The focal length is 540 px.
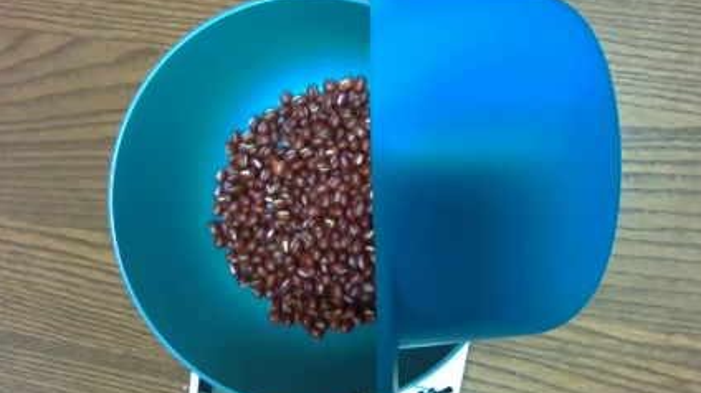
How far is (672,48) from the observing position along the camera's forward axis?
0.280 m

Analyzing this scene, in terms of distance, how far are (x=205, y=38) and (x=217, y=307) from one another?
4.76 inches

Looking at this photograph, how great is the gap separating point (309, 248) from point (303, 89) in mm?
79

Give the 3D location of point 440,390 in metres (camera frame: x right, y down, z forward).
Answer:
(0.049, 0.105, 0.279)

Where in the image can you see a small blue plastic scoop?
(493, 170)

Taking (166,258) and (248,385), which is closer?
(248,385)

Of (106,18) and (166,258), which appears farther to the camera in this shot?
(106,18)

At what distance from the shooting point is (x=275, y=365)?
24.3 cm

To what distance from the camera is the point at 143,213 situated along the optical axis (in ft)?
0.802

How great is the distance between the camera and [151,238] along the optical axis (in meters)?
0.247

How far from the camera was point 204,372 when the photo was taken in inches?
8.81

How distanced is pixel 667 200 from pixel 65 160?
0.359 metres

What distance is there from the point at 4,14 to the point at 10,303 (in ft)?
0.599

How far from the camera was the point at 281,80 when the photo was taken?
0.270m

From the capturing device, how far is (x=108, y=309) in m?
0.346

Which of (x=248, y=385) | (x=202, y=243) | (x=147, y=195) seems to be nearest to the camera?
(x=248, y=385)

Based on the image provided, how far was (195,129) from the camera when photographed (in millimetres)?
262

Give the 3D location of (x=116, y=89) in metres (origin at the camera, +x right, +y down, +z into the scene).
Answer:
(-0.142, -0.065, 0.349)
